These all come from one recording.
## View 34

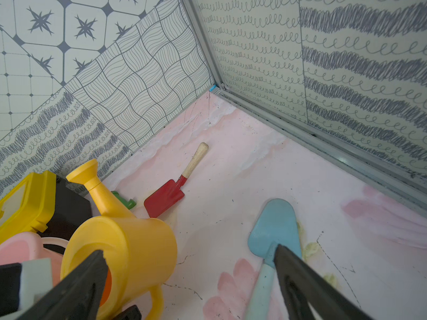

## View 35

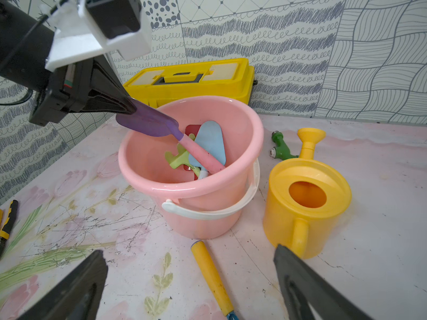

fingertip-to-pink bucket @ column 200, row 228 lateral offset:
1.9 cm right
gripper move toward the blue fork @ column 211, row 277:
3.5 cm right; 19.0 cm down; 10.6 cm forward
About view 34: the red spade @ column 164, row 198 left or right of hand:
left
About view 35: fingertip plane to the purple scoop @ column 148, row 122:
20.1 cm
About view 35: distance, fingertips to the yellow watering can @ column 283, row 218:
19.8 cm
